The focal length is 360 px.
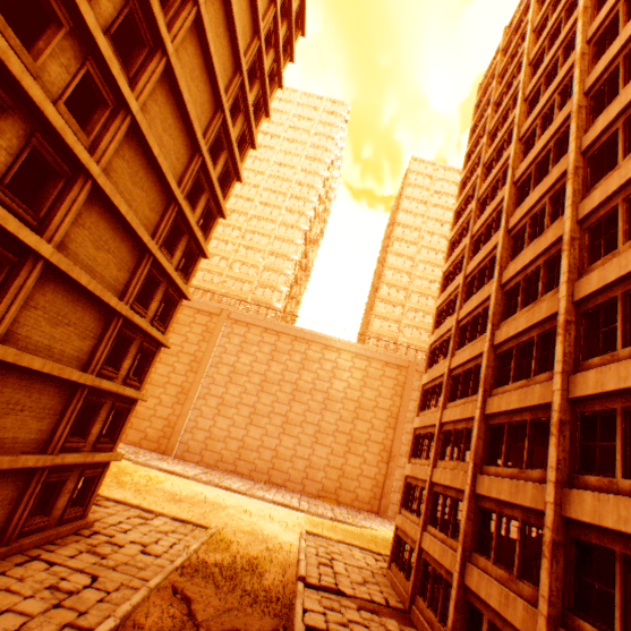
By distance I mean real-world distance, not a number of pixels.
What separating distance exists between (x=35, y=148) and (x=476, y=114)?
3342cm

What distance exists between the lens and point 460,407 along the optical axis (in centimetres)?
1693

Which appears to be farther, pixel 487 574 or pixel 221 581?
pixel 221 581

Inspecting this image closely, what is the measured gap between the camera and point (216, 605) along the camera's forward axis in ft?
40.3

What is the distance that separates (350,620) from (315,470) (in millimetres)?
28419

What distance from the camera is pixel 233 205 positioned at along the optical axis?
2533 inches

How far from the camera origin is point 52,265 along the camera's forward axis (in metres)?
11.8

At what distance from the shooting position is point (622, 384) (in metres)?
7.96

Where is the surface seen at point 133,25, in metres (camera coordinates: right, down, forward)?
(-6.10, -9.73, 12.82)

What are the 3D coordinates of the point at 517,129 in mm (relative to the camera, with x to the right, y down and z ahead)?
(11127, -10190, 19761)

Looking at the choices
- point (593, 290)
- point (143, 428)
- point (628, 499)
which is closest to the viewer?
point (628, 499)

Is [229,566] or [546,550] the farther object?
[229,566]

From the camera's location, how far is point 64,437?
14261 millimetres

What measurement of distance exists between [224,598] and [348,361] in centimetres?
3360

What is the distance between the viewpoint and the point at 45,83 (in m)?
10.3

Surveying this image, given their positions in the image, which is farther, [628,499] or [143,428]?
[143,428]

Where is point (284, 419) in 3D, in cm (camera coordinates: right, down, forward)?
(-356, 1249, 4307)

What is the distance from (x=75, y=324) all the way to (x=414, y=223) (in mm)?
59219

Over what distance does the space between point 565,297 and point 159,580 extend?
57.0ft

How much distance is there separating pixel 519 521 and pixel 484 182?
69.8 ft

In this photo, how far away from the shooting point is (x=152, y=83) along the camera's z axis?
13.9m

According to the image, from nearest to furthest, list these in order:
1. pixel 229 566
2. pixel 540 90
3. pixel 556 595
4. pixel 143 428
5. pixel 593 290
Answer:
pixel 556 595, pixel 593 290, pixel 229 566, pixel 540 90, pixel 143 428

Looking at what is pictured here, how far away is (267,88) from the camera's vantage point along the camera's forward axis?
25086mm
